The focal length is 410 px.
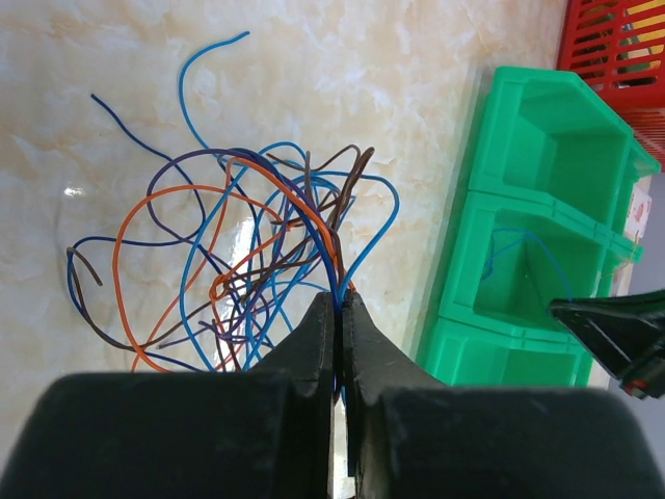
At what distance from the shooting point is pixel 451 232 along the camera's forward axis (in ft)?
1.345

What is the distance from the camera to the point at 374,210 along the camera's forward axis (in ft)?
1.138

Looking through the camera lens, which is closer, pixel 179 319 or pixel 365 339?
pixel 365 339

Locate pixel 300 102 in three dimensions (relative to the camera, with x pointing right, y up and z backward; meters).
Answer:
(-0.027, 0.106, -0.291)

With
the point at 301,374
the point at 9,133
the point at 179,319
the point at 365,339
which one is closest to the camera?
the point at 301,374

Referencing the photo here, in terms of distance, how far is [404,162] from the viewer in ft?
1.178

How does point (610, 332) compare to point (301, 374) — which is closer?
point (301, 374)

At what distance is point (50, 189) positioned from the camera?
0.692ft

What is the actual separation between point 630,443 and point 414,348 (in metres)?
0.382

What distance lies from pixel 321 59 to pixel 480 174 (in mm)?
178

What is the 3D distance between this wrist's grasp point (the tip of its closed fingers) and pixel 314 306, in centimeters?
2.3

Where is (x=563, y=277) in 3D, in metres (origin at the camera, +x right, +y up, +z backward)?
(0.256, -0.030, -0.457)

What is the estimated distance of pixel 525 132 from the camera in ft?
1.487

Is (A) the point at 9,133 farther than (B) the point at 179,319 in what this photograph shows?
No

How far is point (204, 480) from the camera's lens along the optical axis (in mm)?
29

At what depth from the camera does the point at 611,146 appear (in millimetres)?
443

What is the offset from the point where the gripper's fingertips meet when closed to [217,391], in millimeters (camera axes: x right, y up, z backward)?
(-11, 8, 116)

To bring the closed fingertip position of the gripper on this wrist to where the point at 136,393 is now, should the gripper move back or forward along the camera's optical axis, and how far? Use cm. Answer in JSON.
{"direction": "back", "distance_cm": 11.6}

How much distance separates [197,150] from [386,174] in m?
0.160

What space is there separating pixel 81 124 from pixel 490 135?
32.3 centimetres

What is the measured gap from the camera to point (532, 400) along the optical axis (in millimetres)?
32

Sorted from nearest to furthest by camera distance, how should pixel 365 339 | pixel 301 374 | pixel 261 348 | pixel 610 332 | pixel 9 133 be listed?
pixel 301 374 → pixel 365 339 → pixel 9 133 → pixel 261 348 → pixel 610 332

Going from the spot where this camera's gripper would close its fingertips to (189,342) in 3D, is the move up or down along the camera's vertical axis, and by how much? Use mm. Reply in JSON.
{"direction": "down", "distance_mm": 42}

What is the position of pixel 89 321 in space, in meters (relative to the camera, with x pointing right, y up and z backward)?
(-0.142, -0.041, -0.230)

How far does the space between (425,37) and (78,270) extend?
1.062ft

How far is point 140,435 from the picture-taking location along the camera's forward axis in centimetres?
3.1

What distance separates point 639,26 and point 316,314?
1.658 feet
